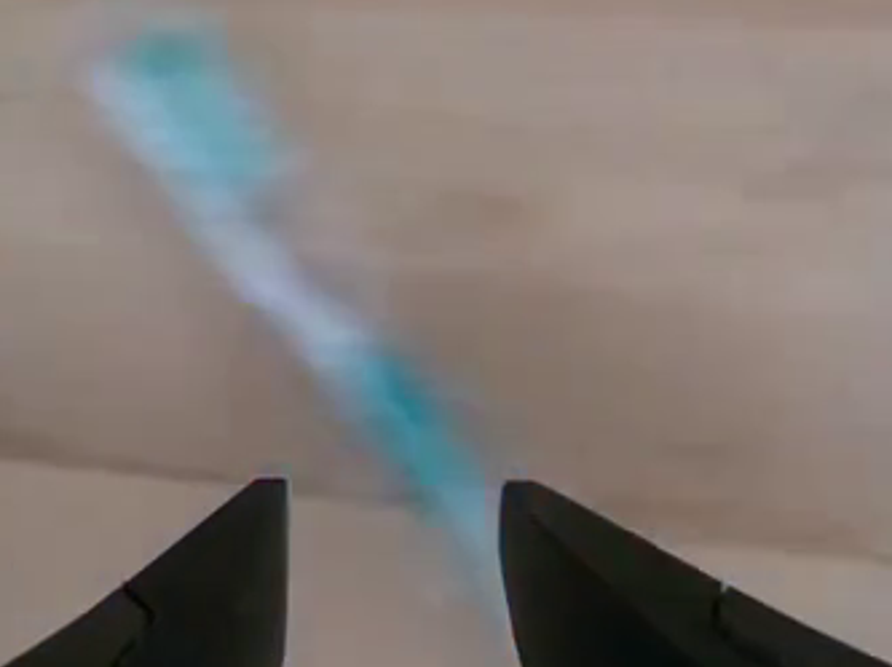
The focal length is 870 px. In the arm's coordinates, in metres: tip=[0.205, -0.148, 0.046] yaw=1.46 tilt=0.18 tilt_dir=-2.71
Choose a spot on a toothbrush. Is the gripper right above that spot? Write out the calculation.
Toothbrush: pixel (301, 325)
Where the gripper would land: (404, 414)
Offset right in the picture ≈ -0.021 m
Offset up in the picture ≈ 0.017 m
Picture right, in the arm's axes = (cos(yaw), sin(yaw)) = (cos(1.46), sin(1.46)) = (0.111, 0.994)
Picture up, in the arm's axes = (-sin(yaw), cos(yaw)) = (-0.994, 0.111)
Move = offset right * picture right + offset up * picture up = -0.021 * (0.111, 0.994) + 0.017 * (-0.994, 0.111) = (-0.019, -0.019) m
New position = tip + move = (0.205, -0.148) + (-0.019, -0.019) = (0.186, -0.167) m
Length of the move = sqrt((-0.019)^2 + (-0.019)^2) = 0.027 m
Lined up (within 0.02 m)? 0.027 >= 0.02, so no
